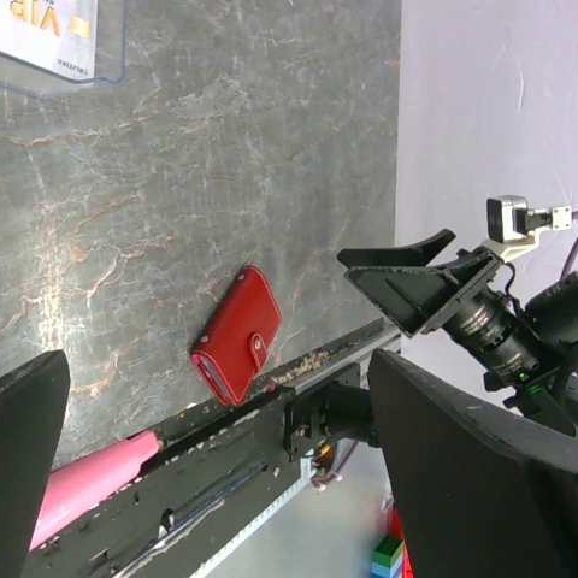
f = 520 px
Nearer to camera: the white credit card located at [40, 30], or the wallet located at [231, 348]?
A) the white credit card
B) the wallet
A
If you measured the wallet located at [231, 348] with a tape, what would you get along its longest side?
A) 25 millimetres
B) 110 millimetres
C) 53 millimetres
B
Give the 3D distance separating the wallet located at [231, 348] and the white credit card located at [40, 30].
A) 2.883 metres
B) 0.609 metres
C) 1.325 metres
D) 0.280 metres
D
